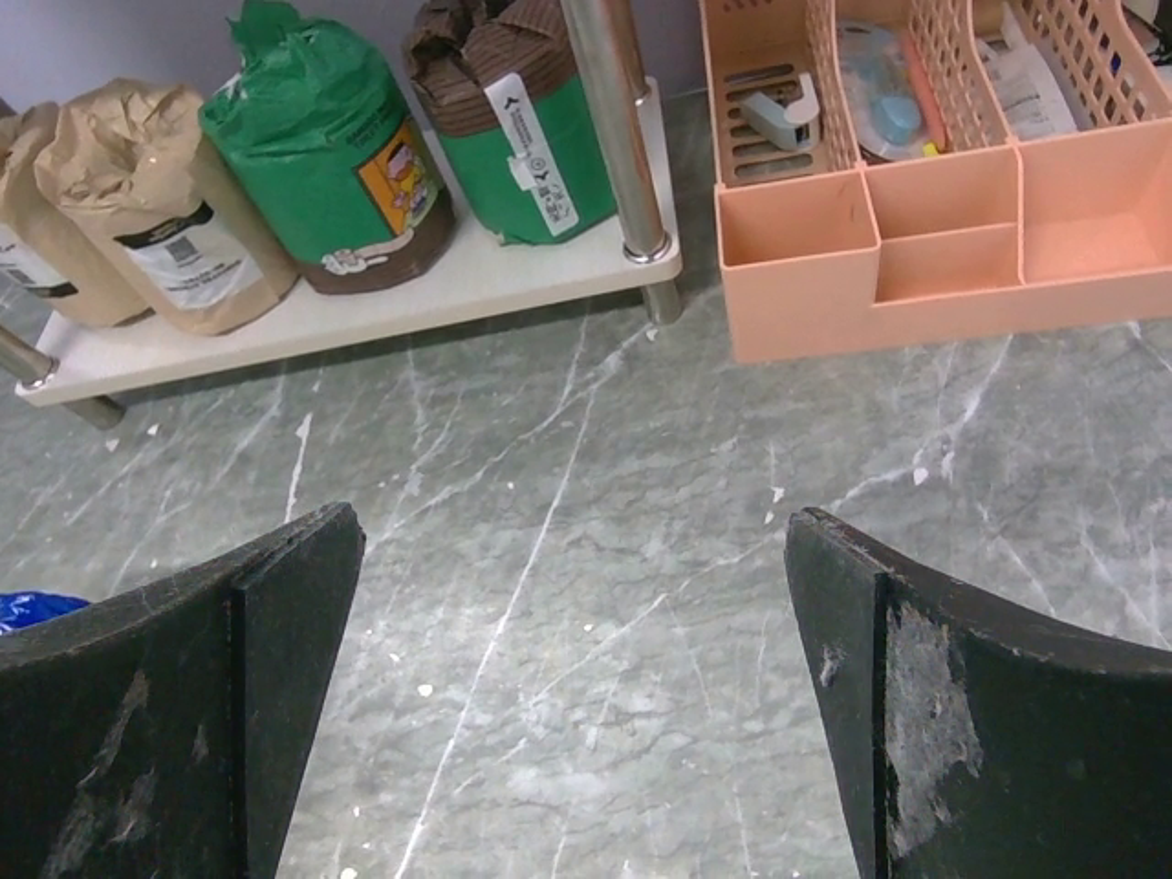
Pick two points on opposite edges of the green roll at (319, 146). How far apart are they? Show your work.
Physical span ≈ 10.8 cm
Edge pixels: (248, 194), (400, 92)
Span in pixels = √((400 − 248)² + (194 − 92)²) = 183 px
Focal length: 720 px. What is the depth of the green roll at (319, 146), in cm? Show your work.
Depth = focal length × physical span / span in pixels = 720 × 10.8 / 183 = 42.5 cm
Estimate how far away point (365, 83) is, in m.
0.393
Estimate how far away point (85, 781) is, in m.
0.067
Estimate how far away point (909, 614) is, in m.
0.095
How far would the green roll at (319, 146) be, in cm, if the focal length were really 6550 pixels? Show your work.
Depth = focal length × physical span / span in pixels = 6550 × 10.8 / 183 = 386.6 cm
